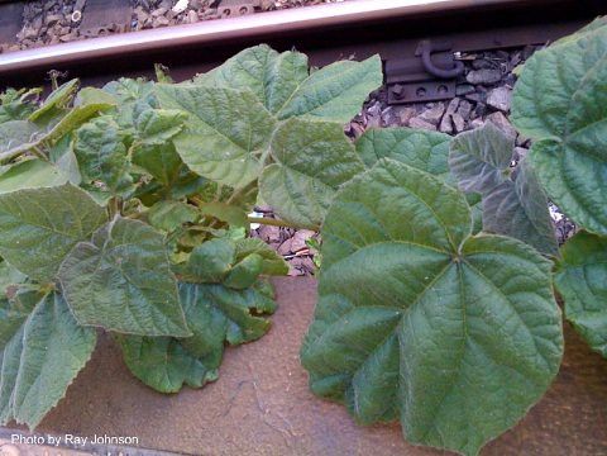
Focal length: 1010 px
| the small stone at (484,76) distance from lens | 1.252 metres |
